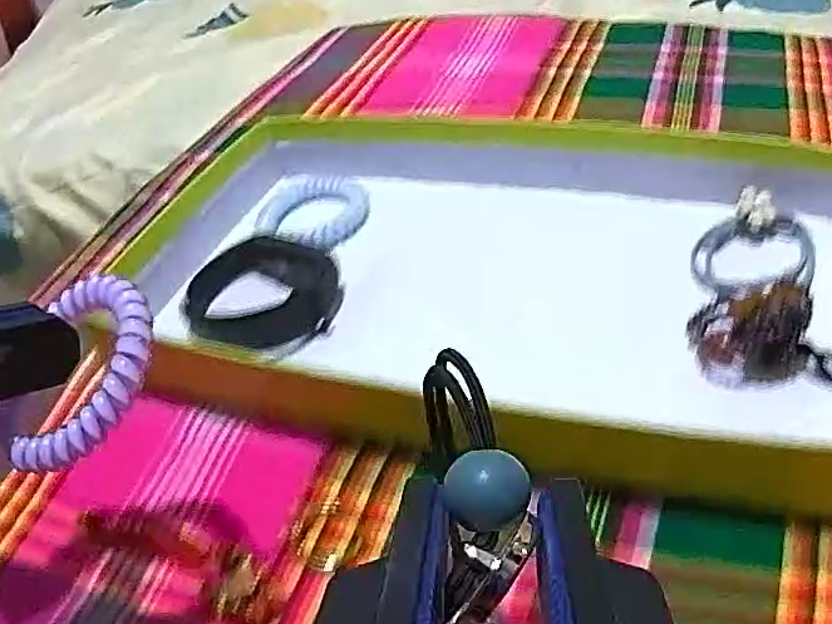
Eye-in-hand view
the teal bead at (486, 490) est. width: 13 millimetres.
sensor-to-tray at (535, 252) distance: 306 millimetres.
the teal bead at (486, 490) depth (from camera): 109 millimetres.
